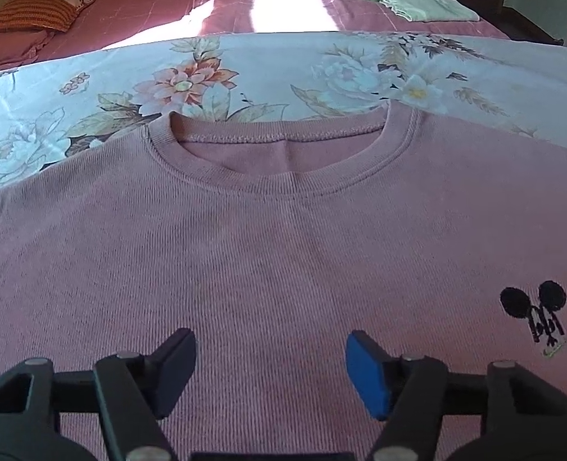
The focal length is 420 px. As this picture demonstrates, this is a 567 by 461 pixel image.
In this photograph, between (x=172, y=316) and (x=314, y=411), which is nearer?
(x=314, y=411)

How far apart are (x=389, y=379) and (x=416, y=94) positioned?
1.017 ft

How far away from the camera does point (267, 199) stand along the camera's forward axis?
10.27 inches

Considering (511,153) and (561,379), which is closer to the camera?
(561,379)

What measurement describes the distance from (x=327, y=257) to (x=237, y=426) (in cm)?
10.4

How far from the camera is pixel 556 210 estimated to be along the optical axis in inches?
9.69

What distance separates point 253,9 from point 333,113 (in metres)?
1.014

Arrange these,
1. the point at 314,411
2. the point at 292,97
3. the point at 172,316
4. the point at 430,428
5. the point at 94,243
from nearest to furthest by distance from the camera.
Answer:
the point at 430,428 → the point at 314,411 → the point at 172,316 → the point at 94,243 → the point at 292,97

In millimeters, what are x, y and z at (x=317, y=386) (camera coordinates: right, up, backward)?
(16, -71, -181)

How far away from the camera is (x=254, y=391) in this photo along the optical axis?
0.180 m

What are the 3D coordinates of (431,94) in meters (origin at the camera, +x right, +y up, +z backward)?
(0.135, 0.125, -0.352)

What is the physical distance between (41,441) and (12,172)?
31.1cm

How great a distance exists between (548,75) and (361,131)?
278 millimetres

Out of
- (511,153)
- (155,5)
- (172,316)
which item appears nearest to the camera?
(172,316)

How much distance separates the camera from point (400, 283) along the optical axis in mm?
217

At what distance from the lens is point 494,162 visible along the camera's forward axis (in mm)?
279

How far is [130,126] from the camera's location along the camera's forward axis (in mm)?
322

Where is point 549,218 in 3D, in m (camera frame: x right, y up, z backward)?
(0.180, 0.009, -0.242)

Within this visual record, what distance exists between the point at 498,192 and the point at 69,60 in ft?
1.503

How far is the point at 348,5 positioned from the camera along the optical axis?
47.19 inches

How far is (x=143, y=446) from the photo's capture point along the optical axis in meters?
0.061

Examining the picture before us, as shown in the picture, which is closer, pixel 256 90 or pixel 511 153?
pixel 511 153

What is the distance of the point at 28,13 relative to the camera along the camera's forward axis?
128.0 cm
